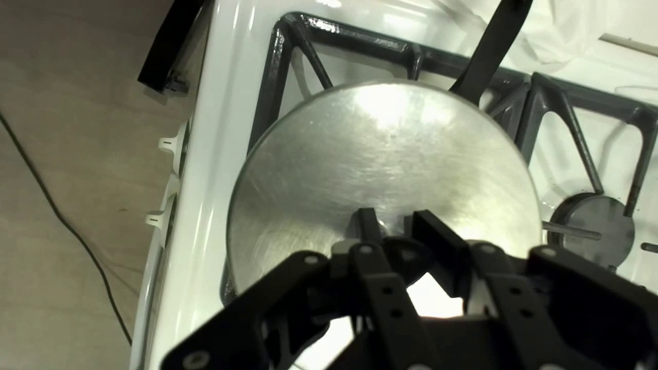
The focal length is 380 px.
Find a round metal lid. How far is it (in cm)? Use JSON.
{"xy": [389, 147], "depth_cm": 17.1}
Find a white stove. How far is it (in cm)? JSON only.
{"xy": [615, 70], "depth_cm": 34.8}
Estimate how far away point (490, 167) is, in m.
0.174
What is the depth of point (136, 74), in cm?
118.5
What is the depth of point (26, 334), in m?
1.255
